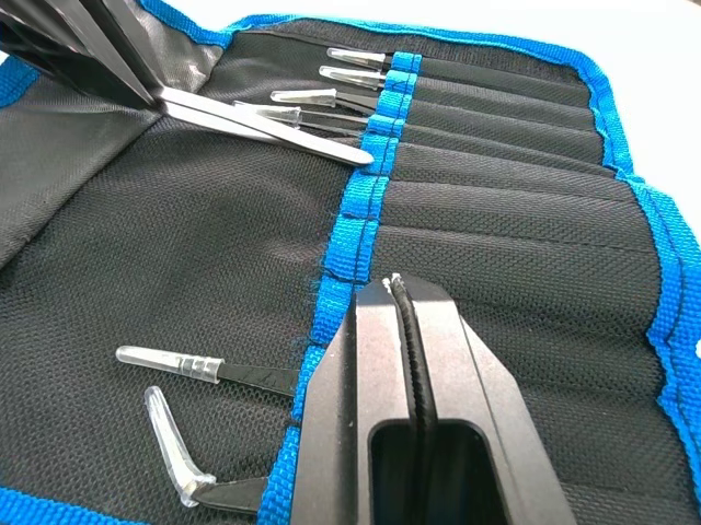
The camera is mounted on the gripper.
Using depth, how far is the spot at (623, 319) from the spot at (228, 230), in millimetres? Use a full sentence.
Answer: The spot at (228, 230) lies at a distance from the spot at (623, 319) of about 109 millimetres.
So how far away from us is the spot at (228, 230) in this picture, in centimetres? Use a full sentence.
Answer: From where the picture was taken, the spot at (228, 230) is about 12.5 centimetres away.
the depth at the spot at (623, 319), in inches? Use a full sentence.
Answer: From the viewpoint of this photo, the spot at (623, 319) is 4.2 inches away.
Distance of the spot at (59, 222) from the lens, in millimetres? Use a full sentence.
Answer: The spot at (59, 222) sits 122 millimetres from the camera.
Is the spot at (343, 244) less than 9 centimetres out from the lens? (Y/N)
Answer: N
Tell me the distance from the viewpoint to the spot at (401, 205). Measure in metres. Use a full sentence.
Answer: The estimated depth of the spot at (401, 205) from the camera is 0.127 metres.
